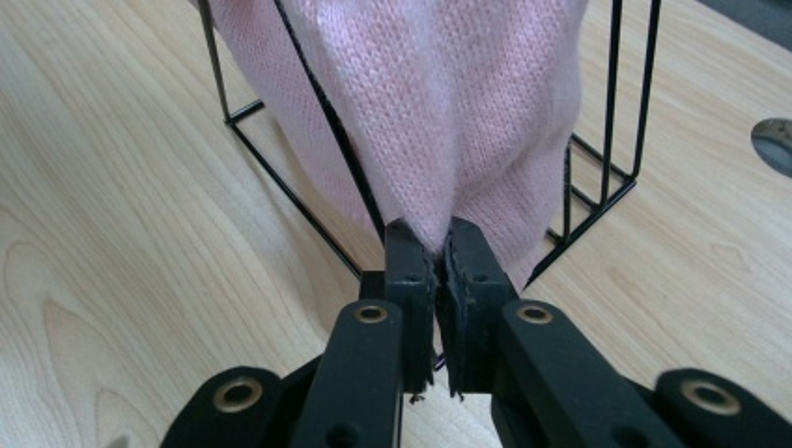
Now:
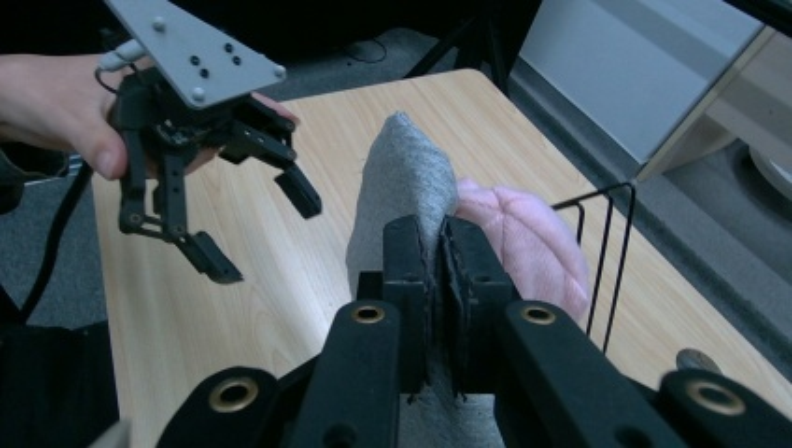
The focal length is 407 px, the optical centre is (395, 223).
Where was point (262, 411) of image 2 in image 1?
on the gripper
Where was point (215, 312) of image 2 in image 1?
out of view
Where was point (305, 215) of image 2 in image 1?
out of view
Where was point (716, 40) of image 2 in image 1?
out of view
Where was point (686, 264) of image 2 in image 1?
hidden
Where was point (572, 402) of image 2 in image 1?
on the gripper
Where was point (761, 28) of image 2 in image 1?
out of view
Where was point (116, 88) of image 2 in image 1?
out of view
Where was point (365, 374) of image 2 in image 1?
on the gripper
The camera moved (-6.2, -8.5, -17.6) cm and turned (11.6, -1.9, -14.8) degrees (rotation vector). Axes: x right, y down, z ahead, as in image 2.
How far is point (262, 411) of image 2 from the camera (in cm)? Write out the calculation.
In image 1: it moves with the camera, so can't triangulate
Depth by eye ~ 5.3 cm
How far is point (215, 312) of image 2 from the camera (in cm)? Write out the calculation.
In image 1: out of view, so can't triangulate
Depth by eye ~ 38.9 cm
